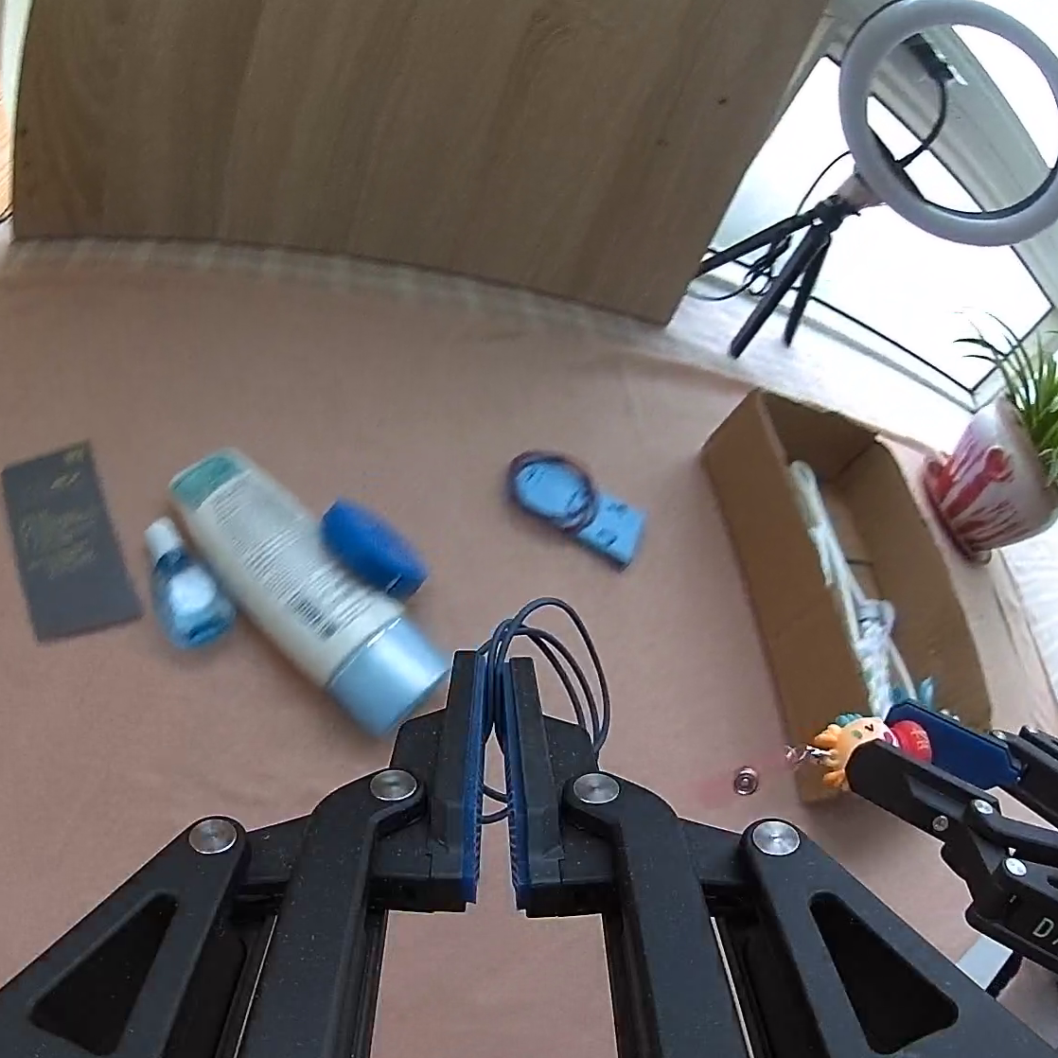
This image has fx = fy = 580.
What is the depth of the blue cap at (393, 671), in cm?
22.1
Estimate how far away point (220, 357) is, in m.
0.29
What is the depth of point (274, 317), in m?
0.32
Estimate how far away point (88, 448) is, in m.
0.23
